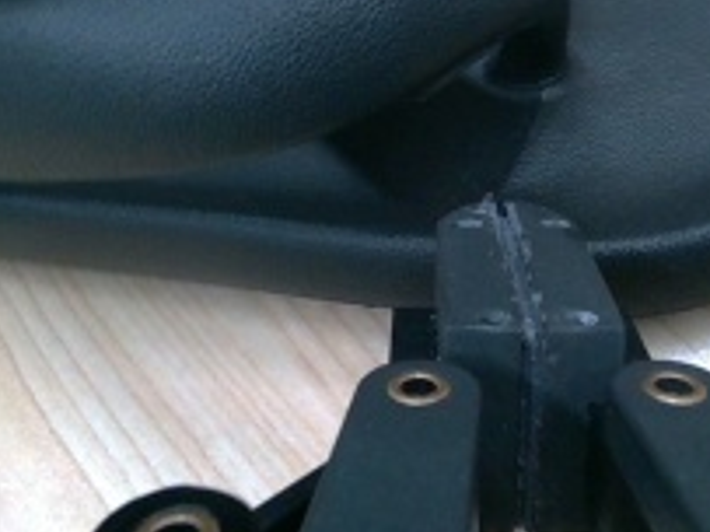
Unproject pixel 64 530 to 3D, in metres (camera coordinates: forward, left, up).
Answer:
(0.129, 0.046, -0.042)

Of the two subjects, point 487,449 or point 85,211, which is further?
point 85,211

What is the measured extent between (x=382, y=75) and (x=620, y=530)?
57 millimetres

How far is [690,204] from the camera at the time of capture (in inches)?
3.70

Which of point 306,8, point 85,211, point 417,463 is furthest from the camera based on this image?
point 85,211

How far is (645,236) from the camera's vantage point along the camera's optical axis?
0.09 m

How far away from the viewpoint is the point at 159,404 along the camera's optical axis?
0.442 feet

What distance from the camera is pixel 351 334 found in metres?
0.12

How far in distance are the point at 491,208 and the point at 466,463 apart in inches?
1.90

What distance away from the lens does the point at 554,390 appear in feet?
0.25

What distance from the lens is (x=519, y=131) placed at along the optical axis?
0.382 ft

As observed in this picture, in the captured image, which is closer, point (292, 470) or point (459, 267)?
point (459, 267)

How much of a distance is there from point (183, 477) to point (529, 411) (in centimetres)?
7.0

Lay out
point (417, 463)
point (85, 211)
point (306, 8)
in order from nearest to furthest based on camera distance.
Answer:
1. point (417, 463)
2. point (306, 8)
3. point (85, 211)

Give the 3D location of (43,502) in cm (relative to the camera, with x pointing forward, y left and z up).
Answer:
(13.2, 5.0, -3.8)

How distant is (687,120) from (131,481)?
10.5cm

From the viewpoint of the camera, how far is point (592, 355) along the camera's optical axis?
2.92 inches

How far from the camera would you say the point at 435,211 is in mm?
108

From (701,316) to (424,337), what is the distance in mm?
37

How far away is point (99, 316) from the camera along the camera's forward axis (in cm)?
14.6

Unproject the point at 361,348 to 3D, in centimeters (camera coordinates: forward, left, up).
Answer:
(12.0, -0.1, -1.3)

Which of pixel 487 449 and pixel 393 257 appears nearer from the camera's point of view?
pixel 487 449
